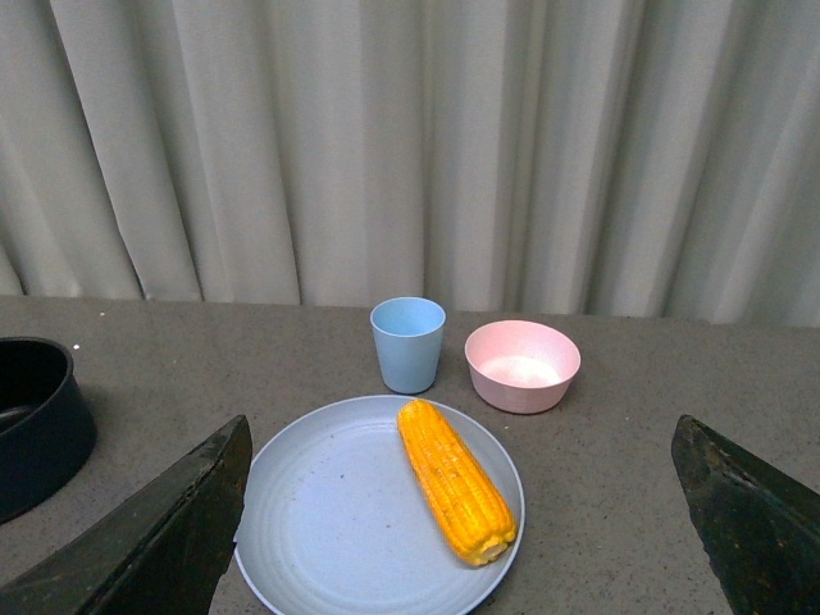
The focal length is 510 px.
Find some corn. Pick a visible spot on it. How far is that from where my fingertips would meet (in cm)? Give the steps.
Where the fingertips would meet: at (450, 428), depth ≈ 10.0 cm
Corn: at (474, 518), depth ≈ 35.7 cm
Ahead = object depth - fingertip depth = 35.7 - 10.0 = 25.7 cm
Right of the fingertips ≈ 3.7 cm
Down from the fingertips ≈ 12.1 cm
Distance = sqrt(ahead^2 + right^2 + down^2) = sqrt(25.7^2 + 3.7^2 + 12.1^2) = 28.6 cm
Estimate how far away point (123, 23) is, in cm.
54.0
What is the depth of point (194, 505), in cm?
7.7
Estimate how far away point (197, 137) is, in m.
0.580
